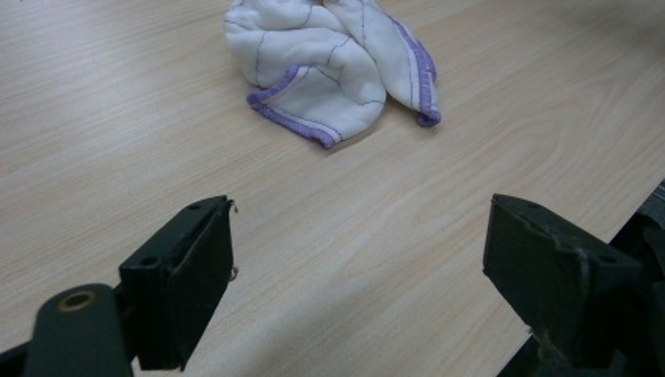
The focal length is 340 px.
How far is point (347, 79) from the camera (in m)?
0.194
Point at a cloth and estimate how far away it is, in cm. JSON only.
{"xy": [327, 52], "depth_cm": 18.3}
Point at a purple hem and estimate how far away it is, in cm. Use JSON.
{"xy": [259, 96], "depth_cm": 19.6}
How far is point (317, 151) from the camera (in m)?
0.189
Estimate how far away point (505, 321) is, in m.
0.140
